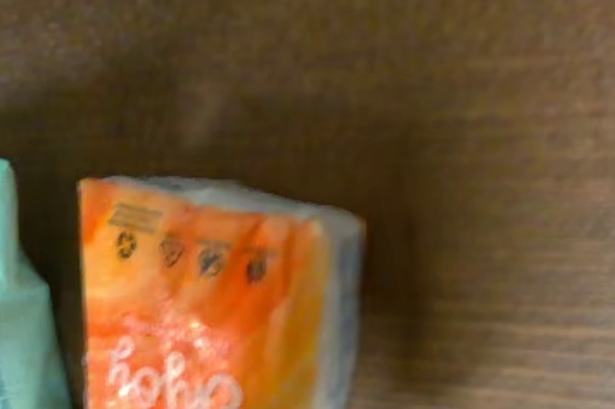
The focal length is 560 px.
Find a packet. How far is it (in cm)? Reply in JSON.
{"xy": [221, 264], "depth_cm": 9.3}
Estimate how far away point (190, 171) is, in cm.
12.3
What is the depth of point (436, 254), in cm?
10.8
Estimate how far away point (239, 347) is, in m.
0.093
